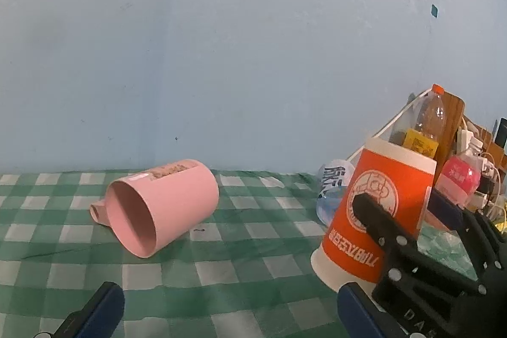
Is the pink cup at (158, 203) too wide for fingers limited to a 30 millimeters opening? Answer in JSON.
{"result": true}
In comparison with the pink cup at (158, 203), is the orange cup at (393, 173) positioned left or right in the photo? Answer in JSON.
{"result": "right"}
